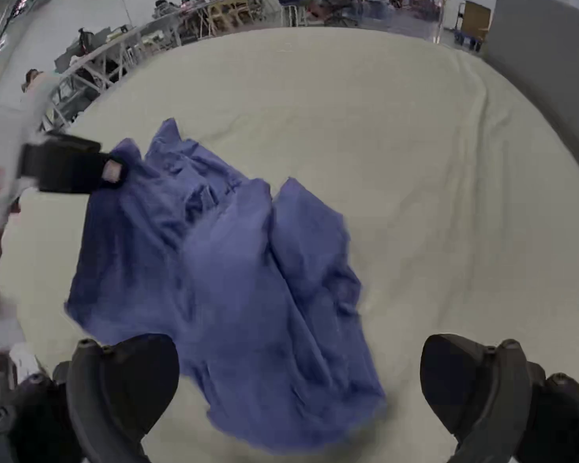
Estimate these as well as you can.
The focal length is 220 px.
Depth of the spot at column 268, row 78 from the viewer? 42.1 cm
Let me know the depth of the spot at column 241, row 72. 46.3 cm
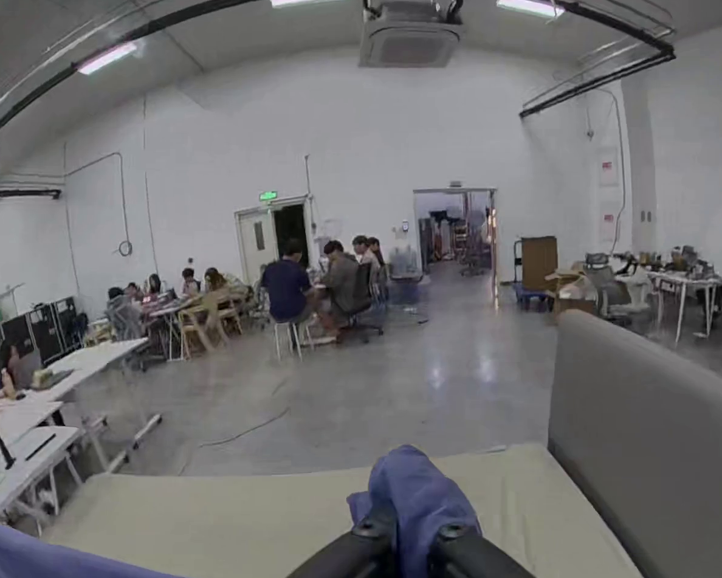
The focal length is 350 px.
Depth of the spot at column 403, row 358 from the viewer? 351.2 cm
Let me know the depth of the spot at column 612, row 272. 348.7 cm
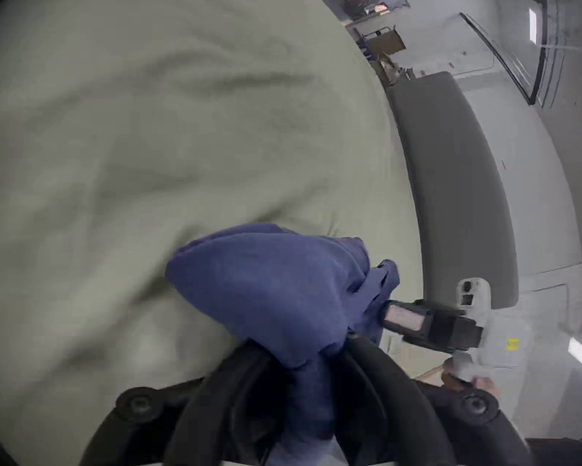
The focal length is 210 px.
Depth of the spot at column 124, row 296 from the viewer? 12.0 cm
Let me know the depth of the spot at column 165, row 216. 15.1 cm
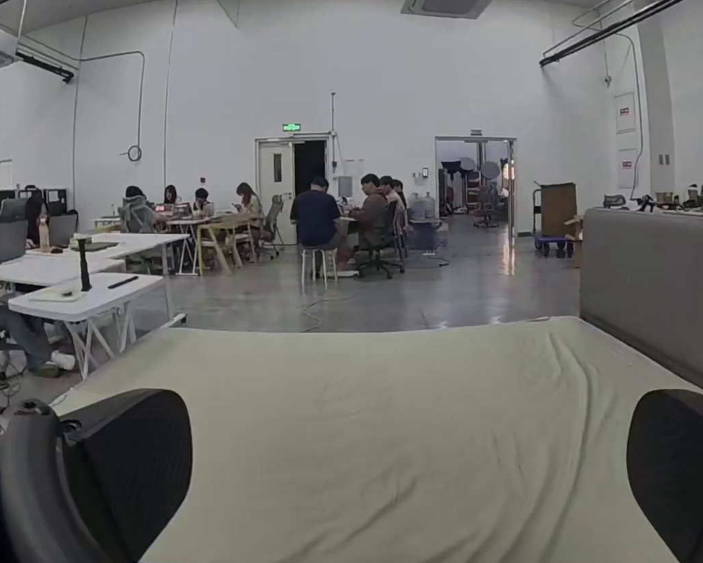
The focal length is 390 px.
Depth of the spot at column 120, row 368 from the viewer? 130.6 cm
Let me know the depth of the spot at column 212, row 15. 629.0 cm
